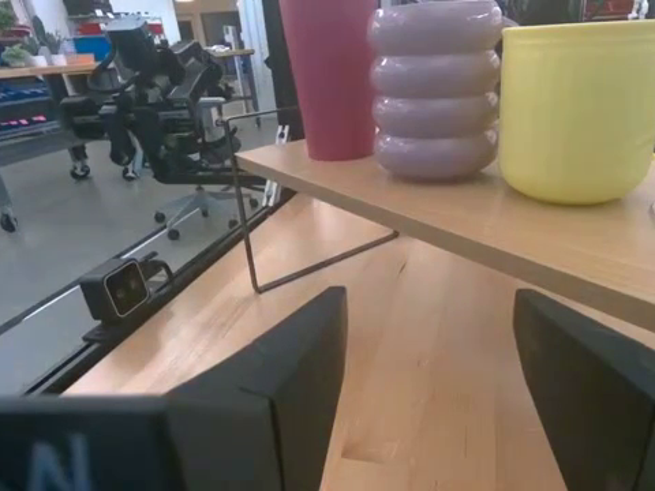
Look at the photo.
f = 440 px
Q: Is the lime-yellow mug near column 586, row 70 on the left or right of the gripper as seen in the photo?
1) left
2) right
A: 2)
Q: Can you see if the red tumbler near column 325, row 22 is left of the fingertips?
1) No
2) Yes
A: 2)
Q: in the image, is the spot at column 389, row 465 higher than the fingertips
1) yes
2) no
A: 2)
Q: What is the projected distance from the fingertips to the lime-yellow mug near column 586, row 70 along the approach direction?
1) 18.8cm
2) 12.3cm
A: 2)
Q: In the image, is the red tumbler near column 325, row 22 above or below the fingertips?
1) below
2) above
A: 2)
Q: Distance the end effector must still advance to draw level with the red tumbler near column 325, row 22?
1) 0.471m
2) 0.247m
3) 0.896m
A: 2)
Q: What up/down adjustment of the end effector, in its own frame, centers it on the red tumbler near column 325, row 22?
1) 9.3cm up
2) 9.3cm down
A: 1)
